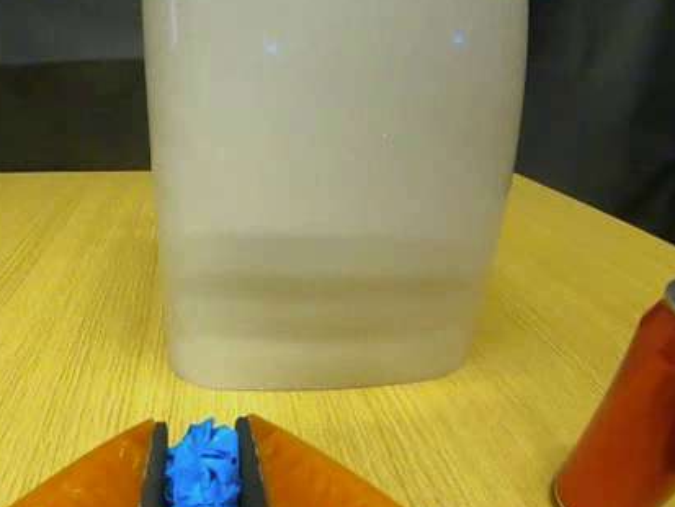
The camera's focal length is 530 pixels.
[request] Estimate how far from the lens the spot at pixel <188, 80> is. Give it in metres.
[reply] 0.200
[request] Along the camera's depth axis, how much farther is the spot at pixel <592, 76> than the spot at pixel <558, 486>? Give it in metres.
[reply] 0.565
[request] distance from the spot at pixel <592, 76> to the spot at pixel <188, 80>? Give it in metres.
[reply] 0.801
